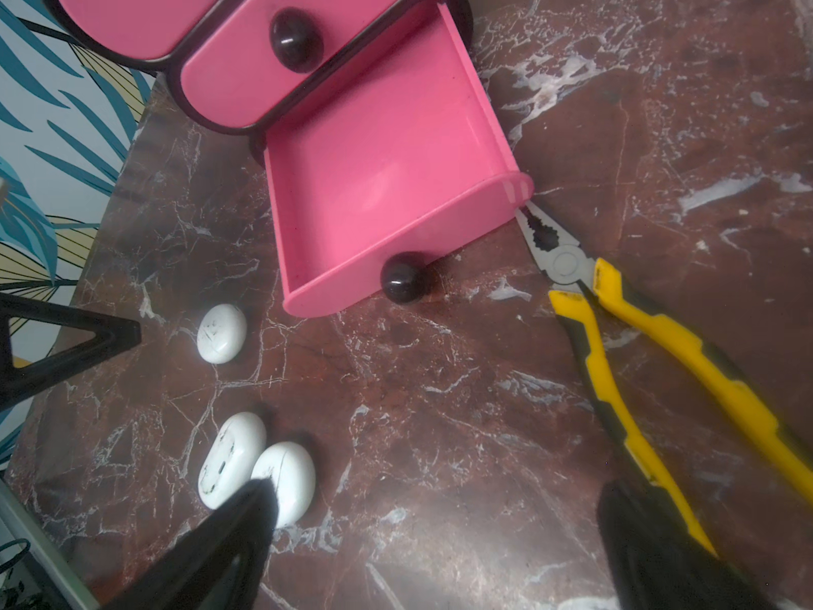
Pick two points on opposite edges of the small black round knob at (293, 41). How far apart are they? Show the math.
Physical size ≈ 2.9 cm
Edge pixels: (273, 48), (320, 32)
Apparent size = sqrt((320 - 273)^2 + (48 - 32)^2) = 50 px
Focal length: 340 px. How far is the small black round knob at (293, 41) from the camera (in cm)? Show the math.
Depth = focal length * physical size / apparent size = 340 * 2.9 / 50 = 19.7 cm
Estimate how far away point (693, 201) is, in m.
0.176
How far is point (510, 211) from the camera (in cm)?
20.6
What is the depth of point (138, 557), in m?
0.301
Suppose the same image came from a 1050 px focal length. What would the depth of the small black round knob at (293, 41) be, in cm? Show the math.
Depth = focal length * physical size / apparent size = 1050 * 2.9 / 50 = 60.9 cm
